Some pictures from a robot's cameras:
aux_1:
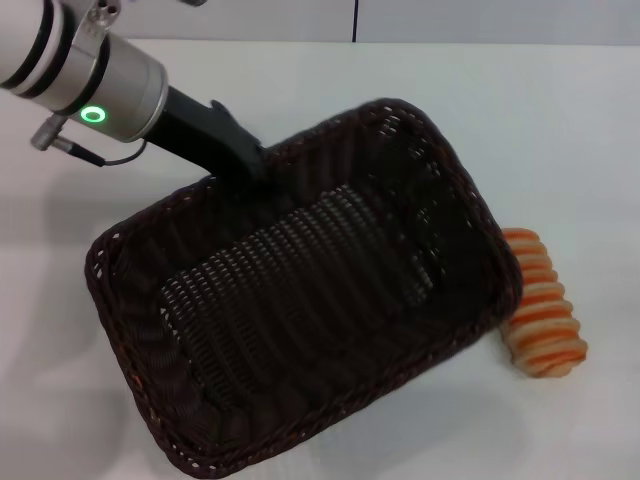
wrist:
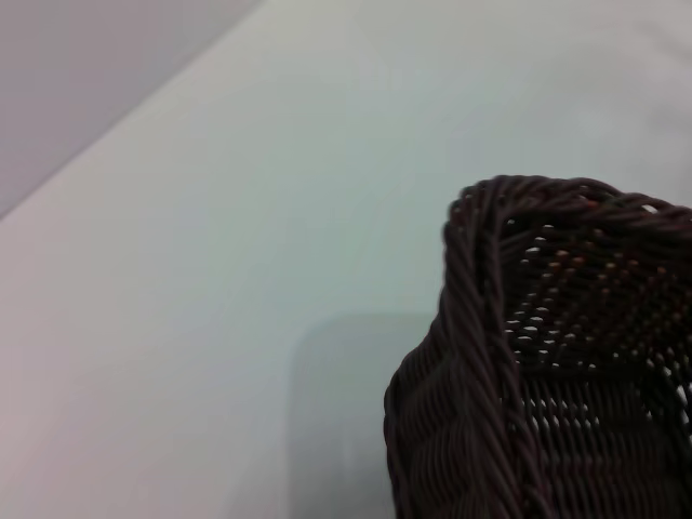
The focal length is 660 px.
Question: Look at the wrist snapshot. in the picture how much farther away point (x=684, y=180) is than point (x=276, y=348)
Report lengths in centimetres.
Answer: Roughly 8.5 cm.

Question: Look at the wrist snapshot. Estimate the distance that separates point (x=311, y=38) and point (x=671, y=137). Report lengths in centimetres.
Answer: Roughly 25.7 cm.

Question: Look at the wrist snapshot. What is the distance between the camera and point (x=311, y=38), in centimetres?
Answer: Roughly 46.7 cm.

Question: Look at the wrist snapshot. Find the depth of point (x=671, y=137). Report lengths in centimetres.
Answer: Roughly 45.3 cm.

